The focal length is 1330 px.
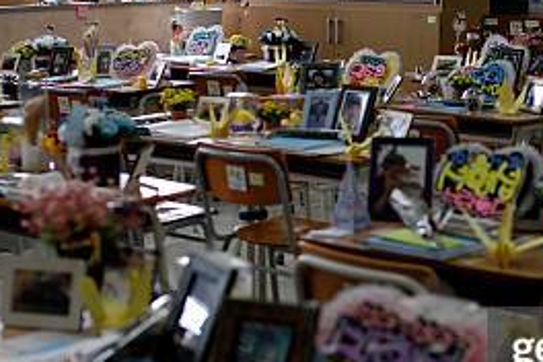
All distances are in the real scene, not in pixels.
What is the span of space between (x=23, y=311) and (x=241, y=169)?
225cm

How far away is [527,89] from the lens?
7136 mm

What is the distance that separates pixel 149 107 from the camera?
7.96 metres

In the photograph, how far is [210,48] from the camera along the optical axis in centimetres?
1022

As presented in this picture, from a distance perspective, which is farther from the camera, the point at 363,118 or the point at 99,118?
the point at 363,118

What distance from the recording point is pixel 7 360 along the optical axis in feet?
8.95

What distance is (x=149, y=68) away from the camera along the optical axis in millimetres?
8655

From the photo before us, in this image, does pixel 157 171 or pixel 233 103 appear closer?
pixel 233 103

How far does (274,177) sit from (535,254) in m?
1.55

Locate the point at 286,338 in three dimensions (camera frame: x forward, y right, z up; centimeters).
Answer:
(236, 3, -28)

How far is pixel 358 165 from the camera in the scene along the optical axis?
5213mm

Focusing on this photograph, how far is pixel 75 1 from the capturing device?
35.3 ft

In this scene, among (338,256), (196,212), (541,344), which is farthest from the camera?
(196,212)

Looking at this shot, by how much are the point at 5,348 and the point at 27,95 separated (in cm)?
450

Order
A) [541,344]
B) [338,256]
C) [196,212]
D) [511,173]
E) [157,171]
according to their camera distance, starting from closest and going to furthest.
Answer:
[541,344] < [338,256] < [511,173] < [196,212] < [157,171]

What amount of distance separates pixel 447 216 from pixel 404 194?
0.15 metres

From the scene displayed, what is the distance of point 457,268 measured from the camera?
3618mm

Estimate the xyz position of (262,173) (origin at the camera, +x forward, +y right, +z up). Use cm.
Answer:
(508, -3, 3)

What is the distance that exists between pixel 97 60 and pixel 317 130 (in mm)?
3145

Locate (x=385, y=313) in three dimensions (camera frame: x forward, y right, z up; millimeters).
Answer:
(2338, 201, -234)

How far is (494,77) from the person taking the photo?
7.41 metres

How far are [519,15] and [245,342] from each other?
9357mm

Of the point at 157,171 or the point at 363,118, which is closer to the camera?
the point at 363,118
